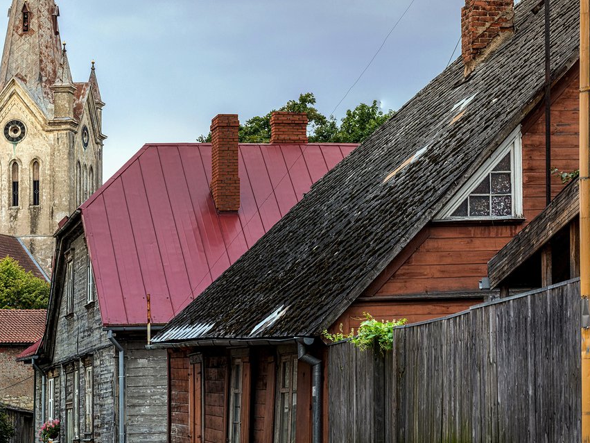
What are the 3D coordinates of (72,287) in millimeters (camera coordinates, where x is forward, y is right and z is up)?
(36081, -5697, -1704)

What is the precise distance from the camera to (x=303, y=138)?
3679 centimetres

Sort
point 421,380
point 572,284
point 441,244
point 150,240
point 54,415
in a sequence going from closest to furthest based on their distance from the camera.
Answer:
1. point 572,284
2. point 421,380
3. point 441,244
4. point 150,240
5. point 54,415

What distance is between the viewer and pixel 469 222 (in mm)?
17909

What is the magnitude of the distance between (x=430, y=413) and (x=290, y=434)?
5.49 metres

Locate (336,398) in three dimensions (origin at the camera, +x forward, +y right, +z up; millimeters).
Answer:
(17236, 494, -2132)

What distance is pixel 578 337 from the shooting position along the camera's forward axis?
34.0ft

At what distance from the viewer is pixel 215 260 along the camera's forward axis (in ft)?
105

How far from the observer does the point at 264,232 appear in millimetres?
33675

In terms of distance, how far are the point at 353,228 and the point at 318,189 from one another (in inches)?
286

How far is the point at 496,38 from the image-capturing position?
24060 mm

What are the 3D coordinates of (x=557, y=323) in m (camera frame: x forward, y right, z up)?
(10.76, 1.94, -0.76)

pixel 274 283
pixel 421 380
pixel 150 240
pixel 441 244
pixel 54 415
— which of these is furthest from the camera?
pixel 54 415

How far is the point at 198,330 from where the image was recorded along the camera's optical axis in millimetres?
22585

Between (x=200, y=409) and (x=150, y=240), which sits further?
(x=150, y=240)

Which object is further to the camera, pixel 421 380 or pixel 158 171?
pixel 158 171

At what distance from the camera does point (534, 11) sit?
23.2 meters

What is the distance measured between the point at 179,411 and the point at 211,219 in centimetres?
700

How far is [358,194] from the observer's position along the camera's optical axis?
22928mm

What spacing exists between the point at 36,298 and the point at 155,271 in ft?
159

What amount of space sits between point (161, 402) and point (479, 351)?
19.3 metres

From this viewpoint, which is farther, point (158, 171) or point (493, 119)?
point (158, 171)

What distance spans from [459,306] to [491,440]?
6213mm
